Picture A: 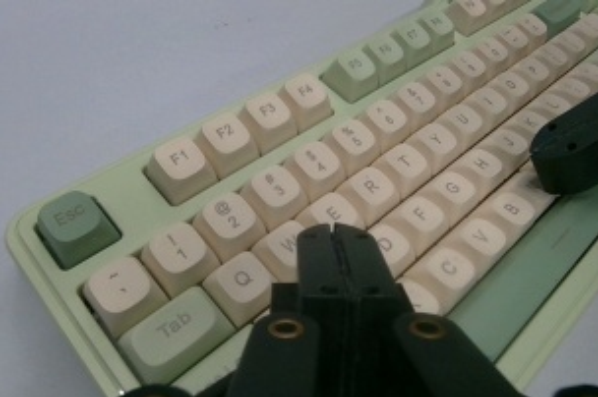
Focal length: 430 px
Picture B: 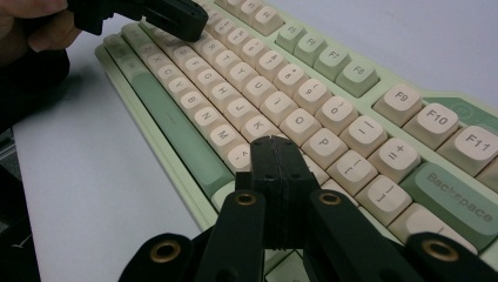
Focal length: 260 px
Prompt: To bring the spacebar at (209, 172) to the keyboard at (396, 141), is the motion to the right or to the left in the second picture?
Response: right

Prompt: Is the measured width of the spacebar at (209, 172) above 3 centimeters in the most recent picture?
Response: no

